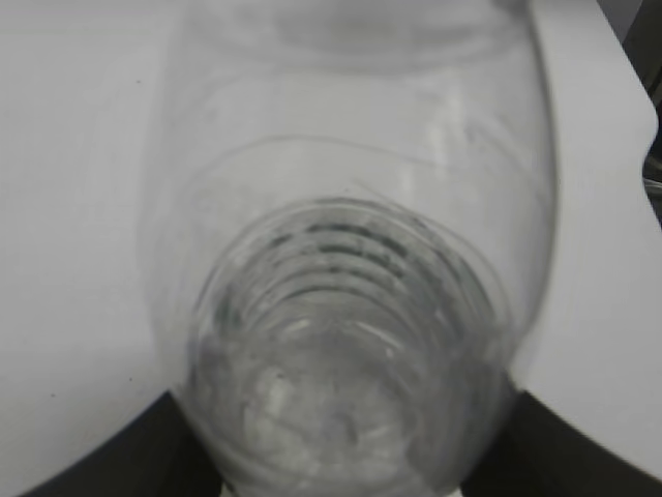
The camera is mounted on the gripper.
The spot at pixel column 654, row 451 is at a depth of 0.147 m.
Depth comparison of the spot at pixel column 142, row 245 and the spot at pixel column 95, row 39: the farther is the spot at pixel column 95, row 39.
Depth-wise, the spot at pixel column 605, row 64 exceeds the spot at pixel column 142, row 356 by 0.097 m.
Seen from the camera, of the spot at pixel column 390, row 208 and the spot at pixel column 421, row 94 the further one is the spot at pixel column 421, row 94.
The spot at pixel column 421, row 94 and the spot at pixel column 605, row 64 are 0.096 m apart.
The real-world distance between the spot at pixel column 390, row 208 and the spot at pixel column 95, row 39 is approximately 0.206 m.
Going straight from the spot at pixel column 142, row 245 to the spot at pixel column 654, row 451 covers 0.184 m.
